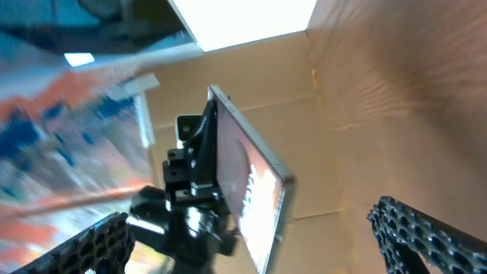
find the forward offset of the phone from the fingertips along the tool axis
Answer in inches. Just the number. 1.4
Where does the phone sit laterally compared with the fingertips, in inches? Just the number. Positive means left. -0.3
